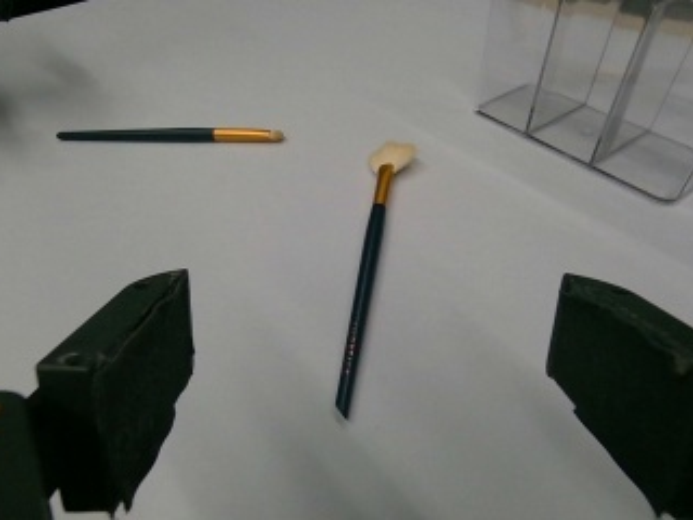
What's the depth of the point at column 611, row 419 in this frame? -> 3.2 inches.
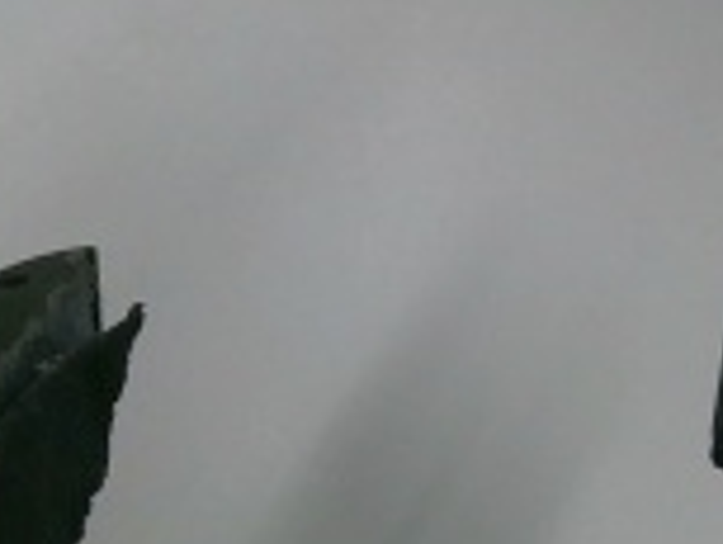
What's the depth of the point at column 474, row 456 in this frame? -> 7.4 inches.
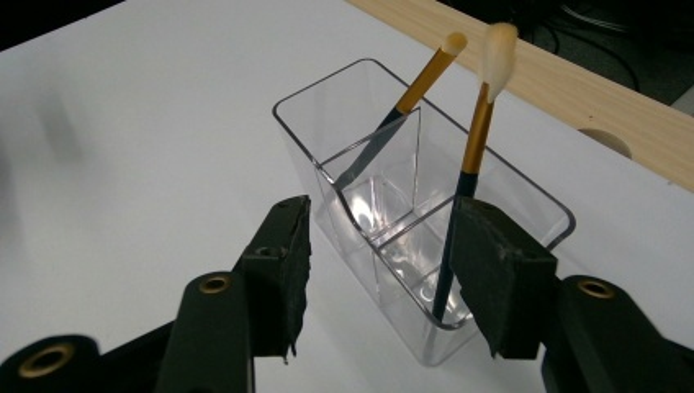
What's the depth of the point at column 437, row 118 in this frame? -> 6.4 inches.
